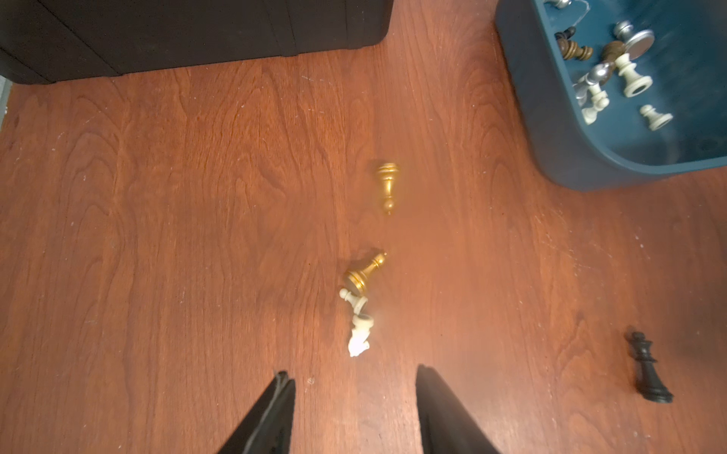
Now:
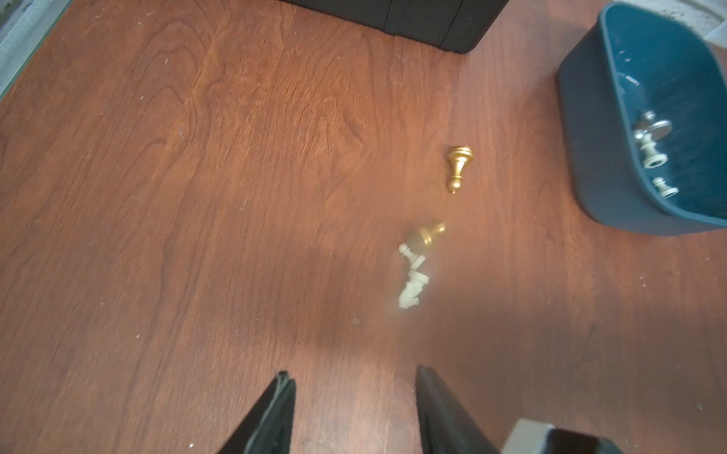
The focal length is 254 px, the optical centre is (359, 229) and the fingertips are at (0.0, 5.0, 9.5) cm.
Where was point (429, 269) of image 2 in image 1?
[376, 305]
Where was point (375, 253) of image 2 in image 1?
[318, 304]
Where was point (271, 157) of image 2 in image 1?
[198, 240]
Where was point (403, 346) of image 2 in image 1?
[362, 392]
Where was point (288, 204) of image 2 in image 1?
[223, 282]
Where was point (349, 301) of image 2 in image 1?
[300, 362]
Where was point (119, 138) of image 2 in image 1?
[63, 269]
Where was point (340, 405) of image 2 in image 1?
out of view
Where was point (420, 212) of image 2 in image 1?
[358, 246]
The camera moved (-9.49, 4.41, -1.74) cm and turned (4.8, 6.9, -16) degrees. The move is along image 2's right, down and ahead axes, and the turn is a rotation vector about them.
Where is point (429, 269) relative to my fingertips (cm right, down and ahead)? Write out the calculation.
Same point in image 1: (376, 305)
Lens distortion: small
With the camera's turn undone = (376, 305) rotated by (-4.8, -6.9, 16) degrees = (320, 326)
Parallax in x = 320 - 429 = -109 px
Pixels from centre = 320 - 359 = -39 px
Depth = (focal length × move right - pixels from centre × move ahead) / parallax = (254 × (-9.49) - (-39) × (-1.74)) / (-109) = (-2410.46 - 67.86) / (-109) = -2478.32 / (-109) = 22.7 cm
Right of the camera ≈ 6.3 cm
Down from the camera ≈ 3.4 cm
Offset = (right, down, depth) - fingertips = (6.3, 3.4, 22.7) - (0.0, 5.0, 9.5) = (6.3, -1.6, 13.2) cm
Is that point where the fingertips would close? no
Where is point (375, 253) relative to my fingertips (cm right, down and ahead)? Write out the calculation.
Same point in image 1: (318, 304)
Lens distortion: small
With the camera's turn undone = (318, 304) rotated by (-4.8, -6.9, 16) degrees = (261, 311)
Parallax in x = 261 - 375 = -114 px
Pixels from centre = 261 - 359 = -98 px
Depth = (focal length × move right - pixels from centre × move ahead) / parallax = (254 × (-9.49) - (-98) × (-1.74)) / (-114) = (-2410.46 - 170.52) / (-114) = -2580.98 / (-114) = 22.6 cm
Right of the camera = (x - centre x) × depth / focal length = (375 - 359) × 22.6 / 254 = 1.4 cm
Down from the camera = (y - centre y) × depth / focal length = (253 - 229) × 22.6 / 254 = 2.1 cm
Offset = (right, down, depth) - fingertips = (1.4, 2.1, 22.6) - (0.0, 5.0, 9.5) = (1.4, -2.9, 13.1) cm
Is that point where the fingertips would close? no
